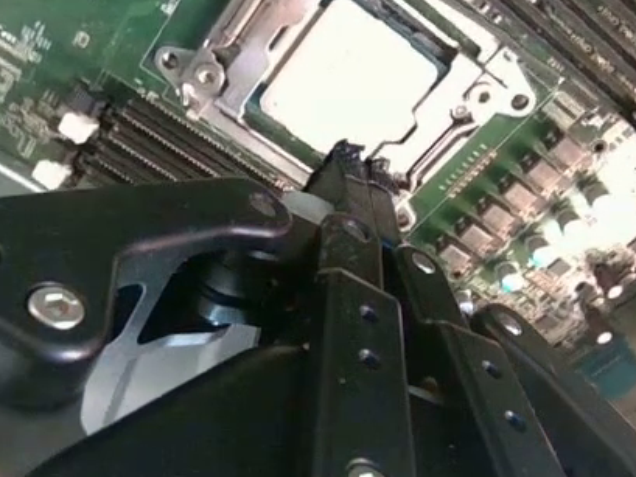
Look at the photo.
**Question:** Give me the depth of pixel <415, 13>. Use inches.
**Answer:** 6.7

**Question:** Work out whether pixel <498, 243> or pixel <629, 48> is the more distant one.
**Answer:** pixel <498, 243>

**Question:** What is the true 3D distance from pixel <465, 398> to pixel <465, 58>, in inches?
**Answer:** 4.8

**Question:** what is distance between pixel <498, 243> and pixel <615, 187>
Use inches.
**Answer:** 1.7

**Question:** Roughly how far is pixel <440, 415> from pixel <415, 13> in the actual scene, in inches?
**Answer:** 4.8

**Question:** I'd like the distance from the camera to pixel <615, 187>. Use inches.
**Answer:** 8.2

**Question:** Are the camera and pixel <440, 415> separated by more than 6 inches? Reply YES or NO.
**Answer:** NO

